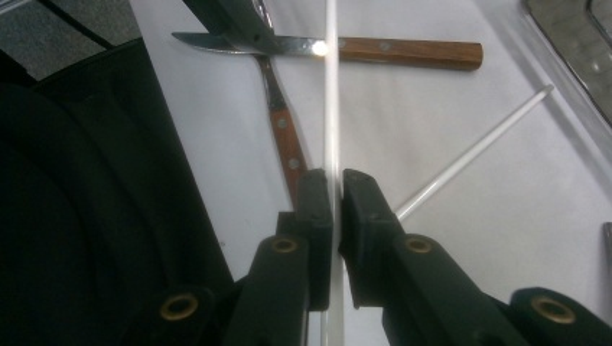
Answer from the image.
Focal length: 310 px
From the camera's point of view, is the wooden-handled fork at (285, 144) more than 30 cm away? No.
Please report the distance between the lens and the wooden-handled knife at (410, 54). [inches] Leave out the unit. 7.7
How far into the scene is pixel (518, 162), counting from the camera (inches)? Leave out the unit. 7.5
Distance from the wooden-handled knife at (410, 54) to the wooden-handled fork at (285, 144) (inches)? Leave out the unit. 3.9
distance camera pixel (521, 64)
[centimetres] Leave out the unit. 20.1
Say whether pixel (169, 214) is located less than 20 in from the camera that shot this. Yes.
